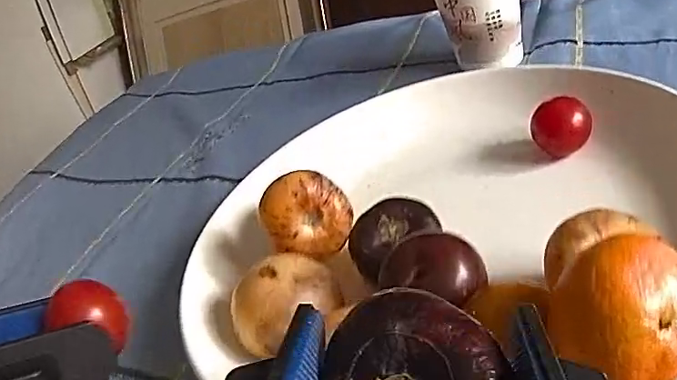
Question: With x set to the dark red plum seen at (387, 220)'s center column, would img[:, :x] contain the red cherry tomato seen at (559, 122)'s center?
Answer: no

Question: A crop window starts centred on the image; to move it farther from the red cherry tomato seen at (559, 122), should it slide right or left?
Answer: left

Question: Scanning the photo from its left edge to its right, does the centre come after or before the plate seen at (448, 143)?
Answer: before

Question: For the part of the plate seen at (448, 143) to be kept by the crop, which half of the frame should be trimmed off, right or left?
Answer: left

